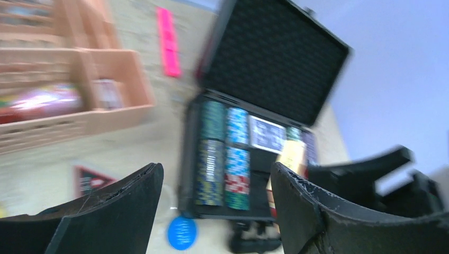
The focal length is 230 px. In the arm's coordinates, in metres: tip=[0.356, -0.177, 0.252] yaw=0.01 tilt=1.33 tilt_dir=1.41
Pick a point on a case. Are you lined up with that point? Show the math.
Case: pixel (273, 59)
Spot straight below the gripper: (124, 205)
Gap right in the picture ~ 0.209 m
Gap up in the picture ~ 0.292 m
Picture right, in the arm's axes = (cos(yaw), sin(yaw)) = (cos(0.01), sin(0.01)) = (1.000, 0.010)
Picture up, in the arm's axes = (-sin(yaw), cos(yaw)) = (-0.010, 1.000)
Move = gap right * picture right + gap up * picture up = 0.209 * (1.000, 0.010) + 0.292 * (-0.010, 1.000) = (0.206, 0.294) m
Goal = tip + move = (0.356, -0.177) + (0.206, 0.294) = (0.562, 0.117) m
Distance to move = sqrt(0.206**2 + 0.294**2) = 0.359 m
Lined up (within 0.02 m)? 0.359 >= 0.02, so no
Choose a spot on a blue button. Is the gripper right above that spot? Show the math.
Blue button: pixel (181, 232)
Spot straight below the gripper: (124, 205)
Gap right in the picture ~ 0.090 m
Gap up in the picture ~ -0.035 m
Picture right, in the arm's axes = (cos(yaw), sin(yaw)) = (cos(0.01), sin(0.01)) = (1.000, 0.010)
Picture up, in the arm's axes = (-sin(yaw), cos(yaw)) = (-0.010, 1.000)
Move = gap right * picture right + gap up * picture up = 0.090 * (1.000, 0.010) + (-0.035) * (-0.010, 1.000) = (0.090, -0.034) m
Goal = tip + move = (0.356, -0.177) + (0.090, -0.034) = (0.446, -0.211) m
Distance to move = sqrt(0.090**2 + (-0.034)**2) = 0.096 m
Lined up (within 0.02 m)? 0.096 >= 0.02, so no
